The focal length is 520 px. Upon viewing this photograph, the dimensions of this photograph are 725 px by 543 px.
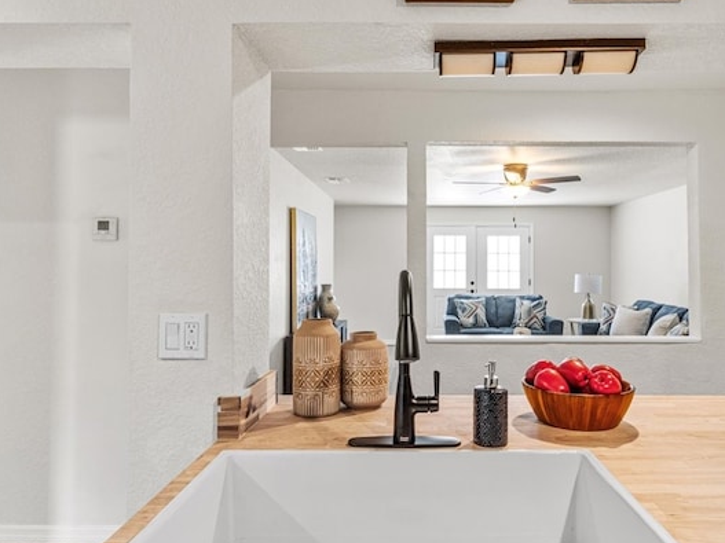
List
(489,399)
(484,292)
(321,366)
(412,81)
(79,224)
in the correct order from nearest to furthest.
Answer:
(489,399) < (321,366) < (79,224) < (412,81) < (484,292)

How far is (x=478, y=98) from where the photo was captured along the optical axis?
10.9 feet

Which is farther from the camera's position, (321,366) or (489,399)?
(321,366)

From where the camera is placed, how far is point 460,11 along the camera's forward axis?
50.7 inches

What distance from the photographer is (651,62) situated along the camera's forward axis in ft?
4.88

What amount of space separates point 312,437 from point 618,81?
2.92 m

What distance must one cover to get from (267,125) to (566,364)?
110cm

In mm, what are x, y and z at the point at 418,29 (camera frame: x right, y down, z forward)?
(144, -611, 1323)

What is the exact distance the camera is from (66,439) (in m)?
2.42

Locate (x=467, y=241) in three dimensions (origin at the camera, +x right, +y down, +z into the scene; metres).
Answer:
(1.79, -0.51, 8.82)

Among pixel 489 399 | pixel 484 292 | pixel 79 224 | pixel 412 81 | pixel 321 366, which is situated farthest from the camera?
pixel 484 292

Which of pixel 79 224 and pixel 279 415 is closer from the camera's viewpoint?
pixel 279 415

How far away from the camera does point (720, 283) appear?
3.18 metres

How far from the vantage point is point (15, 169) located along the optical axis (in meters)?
2.42

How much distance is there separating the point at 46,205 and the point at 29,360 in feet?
2.30

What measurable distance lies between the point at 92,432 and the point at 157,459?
4.41 ft

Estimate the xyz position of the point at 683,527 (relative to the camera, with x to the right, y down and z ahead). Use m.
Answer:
(0.50, 0.40, 0.78)

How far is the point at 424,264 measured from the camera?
3288 mm

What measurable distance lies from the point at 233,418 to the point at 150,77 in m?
0.86

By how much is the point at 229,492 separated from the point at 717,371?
325 cm

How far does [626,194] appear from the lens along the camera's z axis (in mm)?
7157

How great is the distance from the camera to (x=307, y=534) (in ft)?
3.56

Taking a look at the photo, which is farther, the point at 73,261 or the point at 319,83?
the point at 319,83
